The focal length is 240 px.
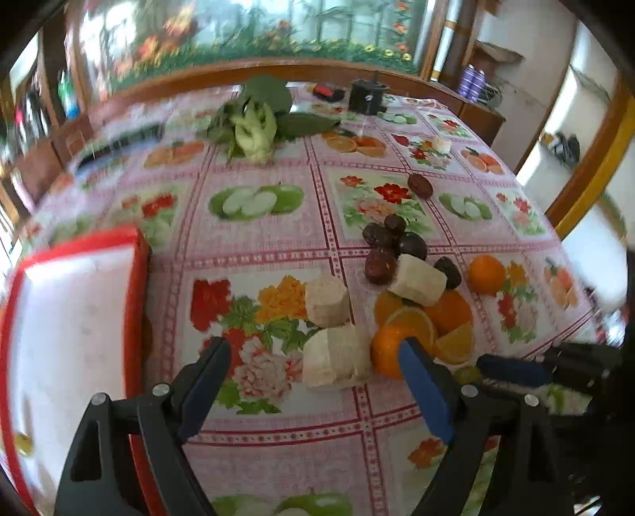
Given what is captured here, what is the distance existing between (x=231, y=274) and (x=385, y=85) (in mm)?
407

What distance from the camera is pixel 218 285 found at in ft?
0.528

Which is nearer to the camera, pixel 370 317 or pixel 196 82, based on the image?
pixel 370 317

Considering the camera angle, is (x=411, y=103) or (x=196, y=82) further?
(x=196, y=82)

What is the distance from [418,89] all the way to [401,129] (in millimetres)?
1023

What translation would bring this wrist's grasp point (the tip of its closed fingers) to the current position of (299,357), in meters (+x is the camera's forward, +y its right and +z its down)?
(0.011, -0.009, 0.016)

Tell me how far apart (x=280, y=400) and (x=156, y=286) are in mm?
121

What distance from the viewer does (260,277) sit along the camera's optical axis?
16.8 centimetres

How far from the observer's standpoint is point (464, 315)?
167 millimetres

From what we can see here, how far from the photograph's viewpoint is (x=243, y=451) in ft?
0.350

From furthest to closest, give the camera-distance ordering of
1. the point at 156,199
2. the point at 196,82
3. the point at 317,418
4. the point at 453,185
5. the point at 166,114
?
the point at 196,82 → the point at 166,114 → the point at 453,185 → the point at 156,199 → the point at 317,418

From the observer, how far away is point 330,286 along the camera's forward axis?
14.3cm

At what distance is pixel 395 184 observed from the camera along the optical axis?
245 mm

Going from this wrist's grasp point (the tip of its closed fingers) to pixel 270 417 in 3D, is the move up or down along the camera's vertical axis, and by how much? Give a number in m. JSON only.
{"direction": "down", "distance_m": 0.048}

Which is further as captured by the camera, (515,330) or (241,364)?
(515,330)

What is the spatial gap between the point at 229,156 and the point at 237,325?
188 millimetres

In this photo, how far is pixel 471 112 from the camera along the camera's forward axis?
36.11 inches

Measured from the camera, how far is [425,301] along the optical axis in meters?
0.155

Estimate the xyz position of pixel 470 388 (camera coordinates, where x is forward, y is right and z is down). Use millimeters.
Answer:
(69, 57, 42)

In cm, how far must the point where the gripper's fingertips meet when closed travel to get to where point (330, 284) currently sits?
3.2

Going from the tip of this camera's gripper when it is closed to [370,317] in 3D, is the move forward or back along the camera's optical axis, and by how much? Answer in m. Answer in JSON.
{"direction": "forward", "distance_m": 0.030}

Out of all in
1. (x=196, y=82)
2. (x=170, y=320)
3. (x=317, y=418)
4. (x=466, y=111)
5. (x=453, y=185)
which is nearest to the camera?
(x=317, y=418)

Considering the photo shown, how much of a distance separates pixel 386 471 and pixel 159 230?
251mm

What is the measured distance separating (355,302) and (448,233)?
0.420ft

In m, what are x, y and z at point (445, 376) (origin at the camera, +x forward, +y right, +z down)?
(0.078, 0.051, 0.040)

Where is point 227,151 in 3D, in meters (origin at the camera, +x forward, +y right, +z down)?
(0.252, -0.104, -0.145)

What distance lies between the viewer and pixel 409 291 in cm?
15.5
